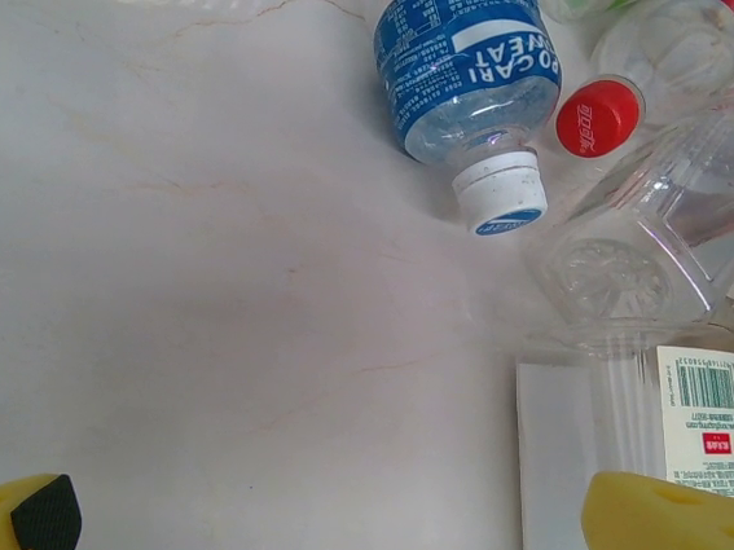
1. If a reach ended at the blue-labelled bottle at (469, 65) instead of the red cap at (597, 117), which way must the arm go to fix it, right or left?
right
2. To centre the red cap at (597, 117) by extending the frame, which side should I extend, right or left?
right
